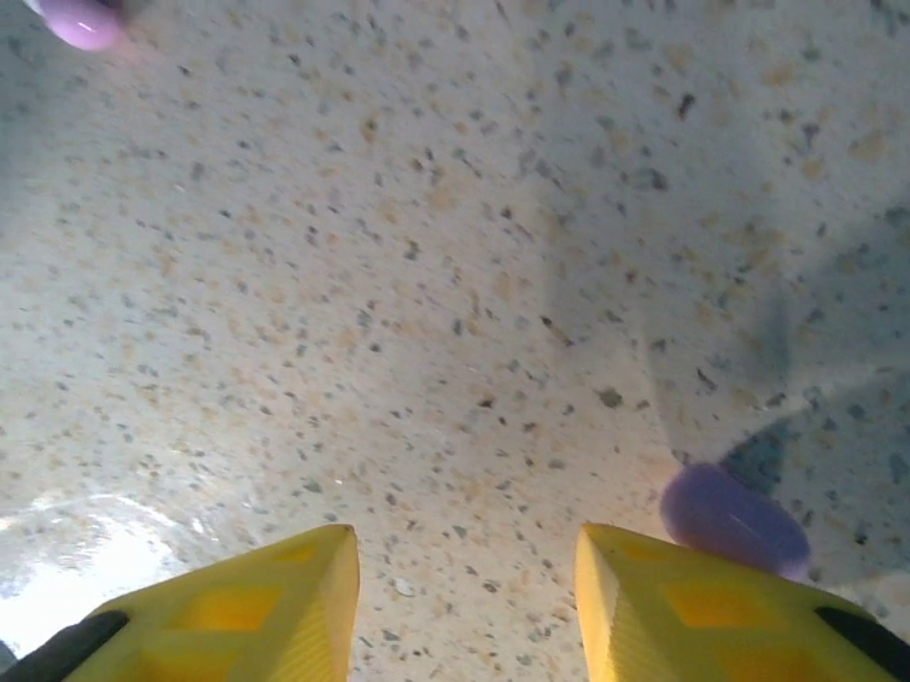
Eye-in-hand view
Euclidean distance, fingertips → the lilac earbud seen at (90, 24)? No need to be exact.
Answer:
The lilac earbud seen at (90, 24) sits 0.14 m from the gripper's fingertips.
